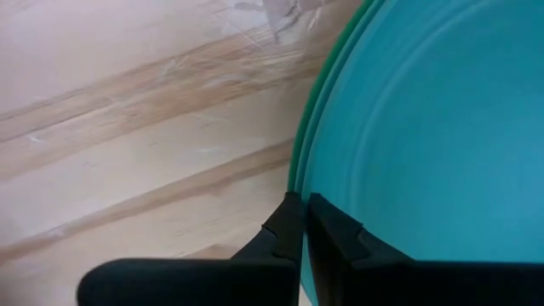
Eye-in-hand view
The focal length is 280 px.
1. is the surface at (191, 155) closer than 300 millimetres to the camera
yes
2. Which one is farther, camera-wise: the surface at (506, 111) or the surface at (159, 290)?
the surface at (506, 111)
3. The surface at (124, 209) from the surface at (506, 111), distance?
~203 millimetres
